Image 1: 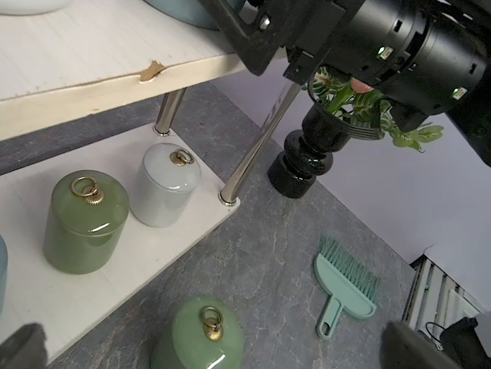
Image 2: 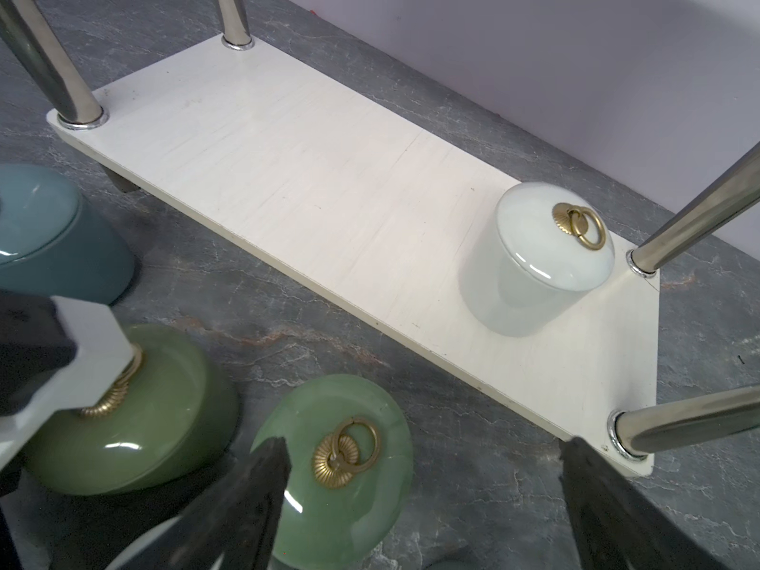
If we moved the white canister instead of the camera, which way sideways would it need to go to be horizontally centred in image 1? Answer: right
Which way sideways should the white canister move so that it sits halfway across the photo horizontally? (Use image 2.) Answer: left
